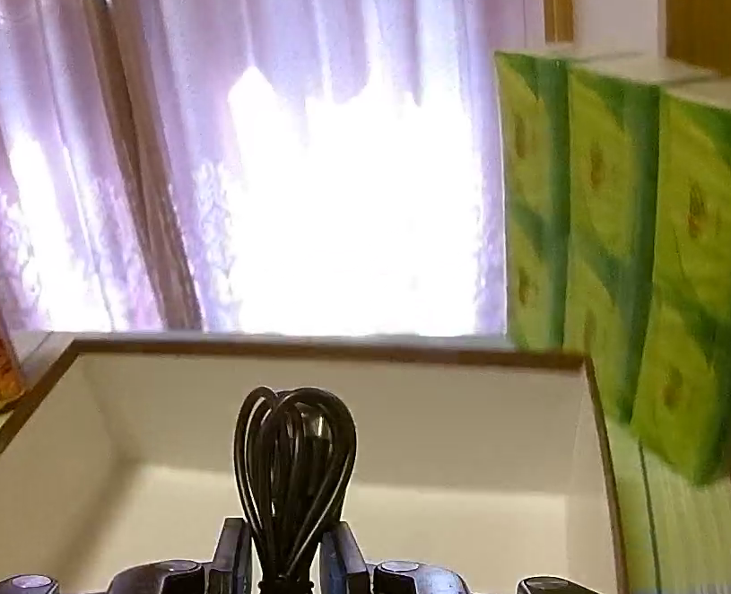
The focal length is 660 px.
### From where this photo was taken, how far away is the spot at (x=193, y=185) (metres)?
approx. 1.46 metres

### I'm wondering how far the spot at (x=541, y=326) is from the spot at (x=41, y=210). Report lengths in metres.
approx. 1.35 metres

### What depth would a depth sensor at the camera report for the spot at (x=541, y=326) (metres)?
approx. 0.57 metres

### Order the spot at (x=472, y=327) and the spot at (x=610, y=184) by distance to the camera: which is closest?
the spot at (x=610, y=184)

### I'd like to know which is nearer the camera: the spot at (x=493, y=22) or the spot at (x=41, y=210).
the spot at (x=493, y=22)

